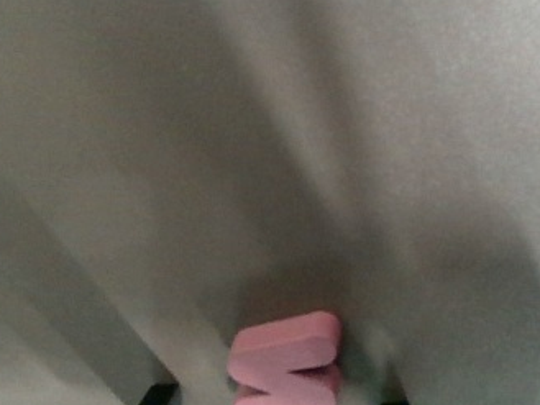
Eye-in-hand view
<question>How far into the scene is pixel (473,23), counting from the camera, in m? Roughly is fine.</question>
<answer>Pixel (473,23) sits about 0.10 metres away.</answer>
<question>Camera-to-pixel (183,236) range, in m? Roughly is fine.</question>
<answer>It's about 0.13 metres away.</answer>
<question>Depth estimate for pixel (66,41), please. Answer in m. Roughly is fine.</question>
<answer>I'd say 0.12 metres.</answer>
